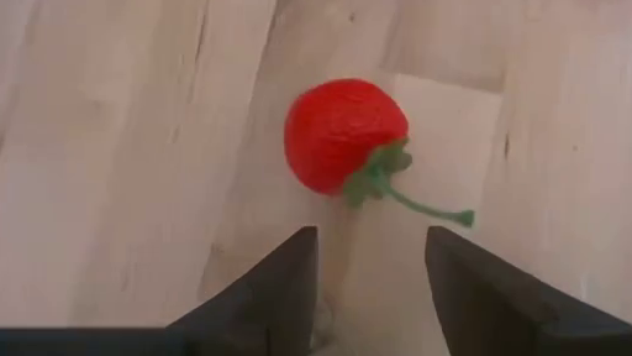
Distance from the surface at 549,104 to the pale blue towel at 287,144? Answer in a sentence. I'd need a view that shows the pale blue towel, and this one doesn't.
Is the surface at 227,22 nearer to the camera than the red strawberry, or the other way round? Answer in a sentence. Pretty sure it's the red strawberry.
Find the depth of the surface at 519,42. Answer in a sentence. It's about 0.147 metres away.
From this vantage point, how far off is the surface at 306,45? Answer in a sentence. Its depth is about 0.155 metres.
